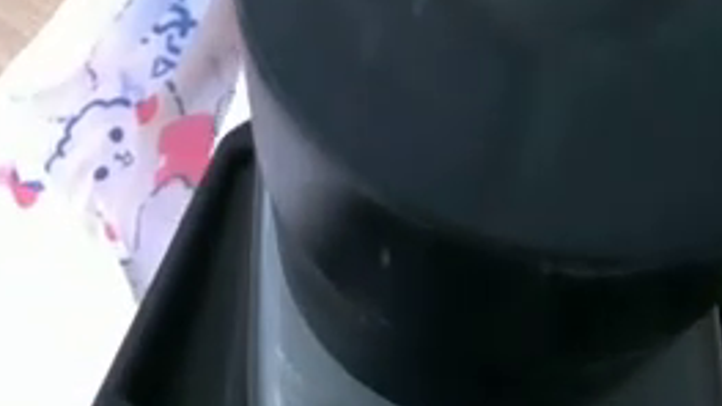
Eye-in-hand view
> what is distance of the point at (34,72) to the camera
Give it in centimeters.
Roughly 37 cm
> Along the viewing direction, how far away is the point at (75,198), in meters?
Roughly 0.39 m
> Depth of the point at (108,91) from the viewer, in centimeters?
Roughly 40 cm
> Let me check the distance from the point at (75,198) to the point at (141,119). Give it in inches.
Roughly 2 in
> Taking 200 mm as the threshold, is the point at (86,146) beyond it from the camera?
Yes
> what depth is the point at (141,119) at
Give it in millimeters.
Roughly 415 mm
